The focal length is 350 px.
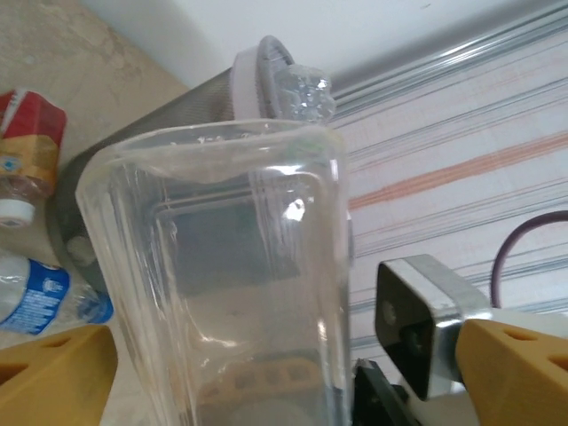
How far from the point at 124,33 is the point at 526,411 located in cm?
71.8

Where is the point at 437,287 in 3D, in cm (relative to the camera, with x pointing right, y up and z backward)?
(5.6, -2.7, -12.2)

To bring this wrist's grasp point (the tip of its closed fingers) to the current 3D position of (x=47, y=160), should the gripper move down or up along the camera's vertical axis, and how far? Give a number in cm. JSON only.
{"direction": "up", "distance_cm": 8.3}

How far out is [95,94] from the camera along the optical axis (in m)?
0.497

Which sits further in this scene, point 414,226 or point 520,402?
point 414,226

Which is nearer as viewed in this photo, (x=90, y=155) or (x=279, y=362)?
(x=279, y=362)

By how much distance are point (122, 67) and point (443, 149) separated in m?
0.654

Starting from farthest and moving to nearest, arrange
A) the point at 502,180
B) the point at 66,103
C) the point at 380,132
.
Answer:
the point at 380,132
the point at 502,180
the point at 66,103

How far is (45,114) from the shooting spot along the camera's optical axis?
0.335m

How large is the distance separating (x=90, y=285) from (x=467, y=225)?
68.3 cm

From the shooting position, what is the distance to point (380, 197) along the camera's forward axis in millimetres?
781

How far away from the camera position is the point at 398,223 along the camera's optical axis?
2.486 feet

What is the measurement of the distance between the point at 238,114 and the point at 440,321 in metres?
0.226

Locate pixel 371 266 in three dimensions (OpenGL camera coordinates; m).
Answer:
(0.201, -0.123, -0.763)

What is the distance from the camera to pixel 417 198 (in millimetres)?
753

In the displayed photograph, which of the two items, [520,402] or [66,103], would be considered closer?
[520,402]

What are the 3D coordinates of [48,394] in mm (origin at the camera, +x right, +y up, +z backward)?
(-48, -38, -71)

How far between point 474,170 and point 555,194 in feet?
0.485

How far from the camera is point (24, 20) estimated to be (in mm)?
420

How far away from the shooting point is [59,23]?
0.471 meters

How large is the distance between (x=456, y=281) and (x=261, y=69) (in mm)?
227

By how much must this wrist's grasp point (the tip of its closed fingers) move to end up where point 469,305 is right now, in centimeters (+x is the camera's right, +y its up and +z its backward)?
(6.1, 0.3, -1.8)

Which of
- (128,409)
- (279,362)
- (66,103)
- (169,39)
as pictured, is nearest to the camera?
(279,362)

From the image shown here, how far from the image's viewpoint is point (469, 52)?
75.4 centimetres

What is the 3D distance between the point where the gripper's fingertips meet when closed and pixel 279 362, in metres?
0.019

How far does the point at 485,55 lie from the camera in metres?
0.751

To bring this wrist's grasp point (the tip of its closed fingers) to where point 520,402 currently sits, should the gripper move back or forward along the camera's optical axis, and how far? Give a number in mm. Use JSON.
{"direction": "back", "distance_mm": 26}
